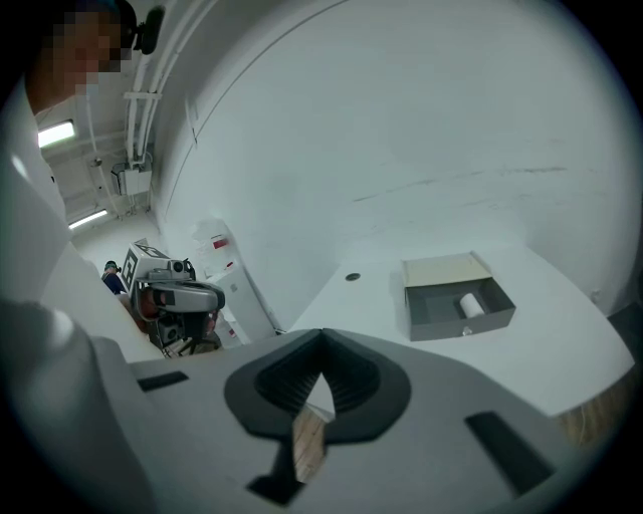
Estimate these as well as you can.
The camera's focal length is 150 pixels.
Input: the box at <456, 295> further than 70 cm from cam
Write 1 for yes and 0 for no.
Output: 0
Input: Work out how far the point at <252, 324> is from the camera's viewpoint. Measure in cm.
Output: About 110.3 cm.
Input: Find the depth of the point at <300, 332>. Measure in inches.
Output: 3.9 in.
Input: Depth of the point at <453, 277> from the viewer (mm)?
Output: Approximately 299 mm.
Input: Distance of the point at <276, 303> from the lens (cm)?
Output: About 111.2 cm.
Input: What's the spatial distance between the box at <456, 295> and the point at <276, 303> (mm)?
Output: ~1101 mm
